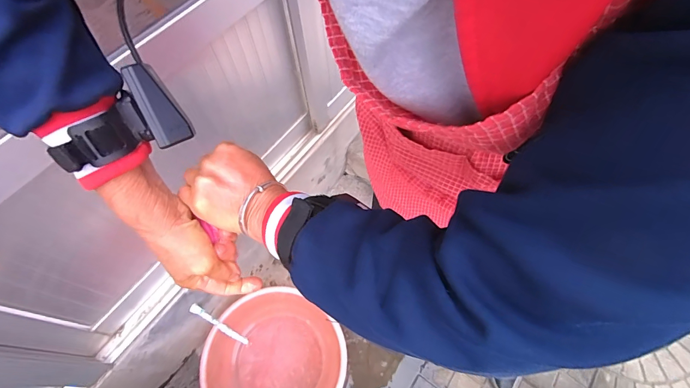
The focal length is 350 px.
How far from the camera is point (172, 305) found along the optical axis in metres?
0.803

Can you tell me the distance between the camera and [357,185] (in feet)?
4.128

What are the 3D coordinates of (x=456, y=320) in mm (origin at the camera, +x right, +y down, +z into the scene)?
(51, 57, 161)

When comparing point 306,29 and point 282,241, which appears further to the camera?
point 306,29

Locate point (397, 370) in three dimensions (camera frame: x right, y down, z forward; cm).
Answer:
(15.0, 50.1, 100.3)

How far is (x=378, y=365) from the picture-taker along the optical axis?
3.343ft

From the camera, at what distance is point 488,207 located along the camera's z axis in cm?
15.0

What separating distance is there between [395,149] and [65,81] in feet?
1.118

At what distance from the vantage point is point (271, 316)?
105.0 centimetres

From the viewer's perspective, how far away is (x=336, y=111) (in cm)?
99.6

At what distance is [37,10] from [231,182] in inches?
6.97

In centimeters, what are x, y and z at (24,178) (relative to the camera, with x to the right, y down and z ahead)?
(-41.6, -2.0, 45.8)

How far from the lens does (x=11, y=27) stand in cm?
21.5

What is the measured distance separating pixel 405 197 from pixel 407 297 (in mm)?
432

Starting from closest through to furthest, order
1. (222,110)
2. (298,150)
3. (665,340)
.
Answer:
(665,340), (222,110), (298,150)

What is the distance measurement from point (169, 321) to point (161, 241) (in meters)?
0.622

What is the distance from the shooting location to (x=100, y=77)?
26.8cm

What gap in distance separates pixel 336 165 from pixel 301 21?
1.754 ft

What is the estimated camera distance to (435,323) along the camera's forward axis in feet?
0.567

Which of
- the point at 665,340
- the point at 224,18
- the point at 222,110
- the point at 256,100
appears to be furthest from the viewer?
the point at 256,100

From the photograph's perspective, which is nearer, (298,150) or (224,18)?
(224,18)

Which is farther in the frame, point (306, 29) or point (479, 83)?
point (306, 29)

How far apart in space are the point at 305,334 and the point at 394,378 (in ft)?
0.926
